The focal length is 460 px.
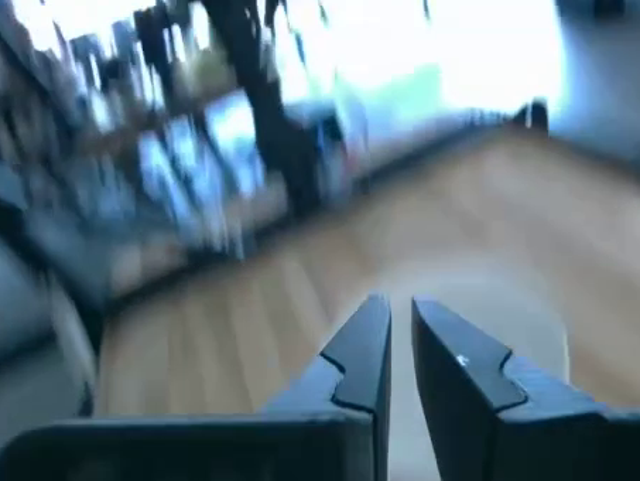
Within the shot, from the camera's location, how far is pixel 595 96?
7.674 feet

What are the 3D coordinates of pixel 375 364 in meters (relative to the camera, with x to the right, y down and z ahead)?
(0.009, 0.019, 0.071)

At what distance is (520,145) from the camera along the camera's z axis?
2.319 feet

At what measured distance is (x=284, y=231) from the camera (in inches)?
29.07

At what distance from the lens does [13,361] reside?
73.1 centimetres

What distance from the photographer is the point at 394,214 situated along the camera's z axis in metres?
0.68

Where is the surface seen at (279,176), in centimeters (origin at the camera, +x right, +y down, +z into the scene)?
(-5.8, -9.5, 69.1)

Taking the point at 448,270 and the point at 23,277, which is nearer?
the point at 448,270

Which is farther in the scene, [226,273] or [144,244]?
[144,244]

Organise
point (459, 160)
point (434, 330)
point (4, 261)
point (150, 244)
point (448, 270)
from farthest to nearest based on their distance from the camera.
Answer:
1. point (150, 244)
2. point (459, 160)
3. point (4, 261)
4. point (448, 270)
5. point (434, 330)

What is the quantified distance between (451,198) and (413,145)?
6.60 inches

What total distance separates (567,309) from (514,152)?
33.0 centimetres

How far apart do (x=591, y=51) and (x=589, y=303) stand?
3010mm

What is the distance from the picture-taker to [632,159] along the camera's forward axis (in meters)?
0.56

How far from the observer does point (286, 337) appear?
562 mm

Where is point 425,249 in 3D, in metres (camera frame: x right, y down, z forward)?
(0.139, 0.012, 0.594)

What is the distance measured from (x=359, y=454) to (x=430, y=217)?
630 millimetres

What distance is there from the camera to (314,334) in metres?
0.55

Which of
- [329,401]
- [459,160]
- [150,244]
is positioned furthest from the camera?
[150,244]

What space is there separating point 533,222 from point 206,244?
48.8cm

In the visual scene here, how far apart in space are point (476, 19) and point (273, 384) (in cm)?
383.4

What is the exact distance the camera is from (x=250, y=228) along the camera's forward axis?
75.1 centimetres

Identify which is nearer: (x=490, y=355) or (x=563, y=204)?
(x=490, y=355)
